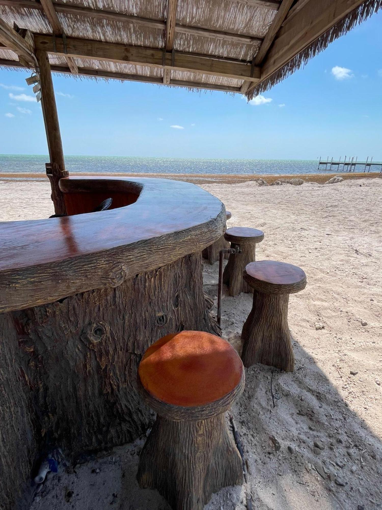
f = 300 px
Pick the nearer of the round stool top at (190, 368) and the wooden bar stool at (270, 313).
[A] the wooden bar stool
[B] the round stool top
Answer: B
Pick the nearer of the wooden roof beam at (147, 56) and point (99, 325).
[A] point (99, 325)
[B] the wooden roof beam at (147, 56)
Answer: A
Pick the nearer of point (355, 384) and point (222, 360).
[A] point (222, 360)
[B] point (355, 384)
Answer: A
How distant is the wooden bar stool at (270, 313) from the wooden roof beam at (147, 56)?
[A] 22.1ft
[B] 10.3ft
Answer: B
